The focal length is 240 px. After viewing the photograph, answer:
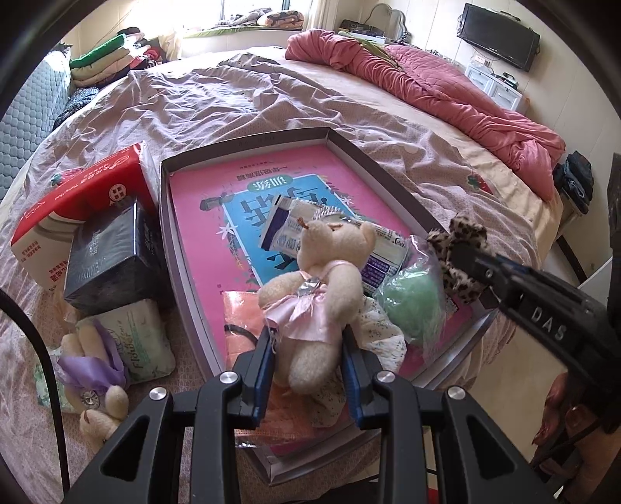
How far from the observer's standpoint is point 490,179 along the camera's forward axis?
14.32 inches

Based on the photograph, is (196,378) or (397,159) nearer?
(196,378)

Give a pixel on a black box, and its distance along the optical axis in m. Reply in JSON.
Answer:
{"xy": [108, 260], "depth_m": 0.111}

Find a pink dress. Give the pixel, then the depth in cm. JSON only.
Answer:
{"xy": [322, 287], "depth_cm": 11.1}

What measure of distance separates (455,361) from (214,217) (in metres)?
0.23

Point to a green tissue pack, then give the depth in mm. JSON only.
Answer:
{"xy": [139, 345], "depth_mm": 125}

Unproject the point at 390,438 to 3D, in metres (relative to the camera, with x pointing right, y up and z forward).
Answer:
(0.023, -0.046, 0.051)

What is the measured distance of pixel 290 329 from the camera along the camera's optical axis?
3.99 inches

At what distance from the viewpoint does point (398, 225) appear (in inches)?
9.21

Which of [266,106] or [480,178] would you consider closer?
[480,178]

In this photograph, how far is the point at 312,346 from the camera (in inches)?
3.86

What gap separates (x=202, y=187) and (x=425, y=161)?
0.32 meters

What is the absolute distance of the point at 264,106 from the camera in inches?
14.78

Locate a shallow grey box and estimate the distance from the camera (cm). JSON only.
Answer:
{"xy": [248, 144], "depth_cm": 25.2}

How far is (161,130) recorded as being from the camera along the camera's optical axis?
30.3cm

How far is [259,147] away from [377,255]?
0.20 m

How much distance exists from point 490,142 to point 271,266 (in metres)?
0.73

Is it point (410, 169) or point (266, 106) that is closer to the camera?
point (410, 169)

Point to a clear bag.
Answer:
[415, 299]

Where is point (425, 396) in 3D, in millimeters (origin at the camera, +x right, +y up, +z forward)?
(43, -46, 70)

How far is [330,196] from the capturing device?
0.24 m

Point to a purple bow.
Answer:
[96, 384]

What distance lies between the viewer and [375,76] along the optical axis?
61.6 cm
